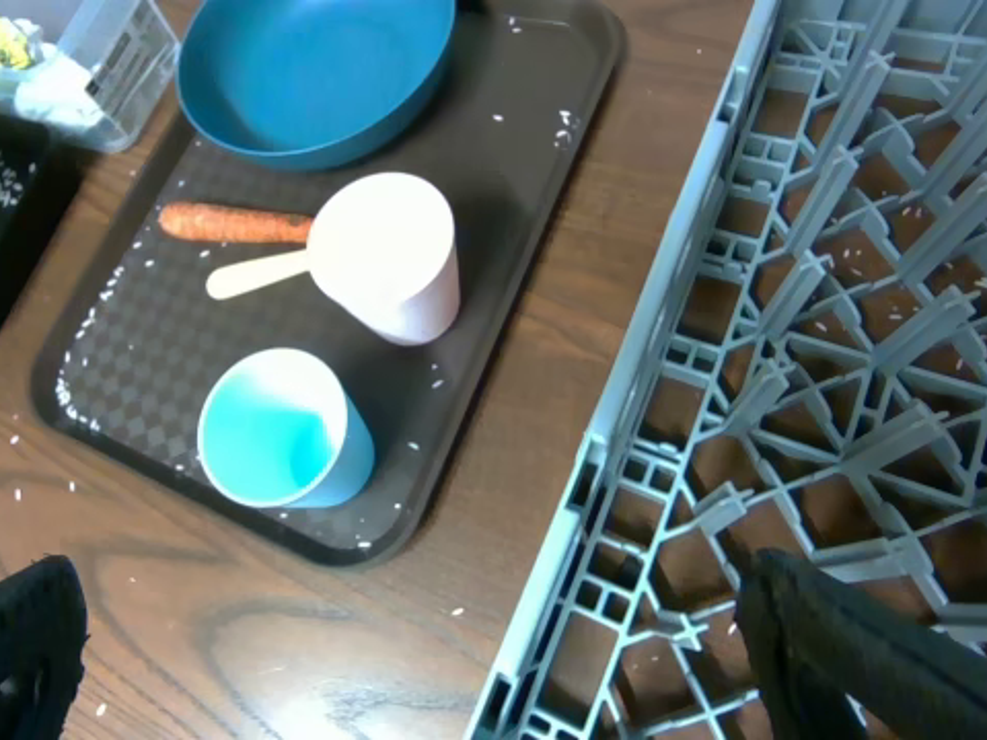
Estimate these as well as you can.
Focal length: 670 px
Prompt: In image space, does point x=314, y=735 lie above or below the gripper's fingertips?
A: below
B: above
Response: A

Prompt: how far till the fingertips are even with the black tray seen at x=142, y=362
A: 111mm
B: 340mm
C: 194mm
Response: B

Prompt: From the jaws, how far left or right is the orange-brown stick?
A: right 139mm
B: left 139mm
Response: B

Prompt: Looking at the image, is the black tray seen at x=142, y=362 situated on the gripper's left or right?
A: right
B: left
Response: B

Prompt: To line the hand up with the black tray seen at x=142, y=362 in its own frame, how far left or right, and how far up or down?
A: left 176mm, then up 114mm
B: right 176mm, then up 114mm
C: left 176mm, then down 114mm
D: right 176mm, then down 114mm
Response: C

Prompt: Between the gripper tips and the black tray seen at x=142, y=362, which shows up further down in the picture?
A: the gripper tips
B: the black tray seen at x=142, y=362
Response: A

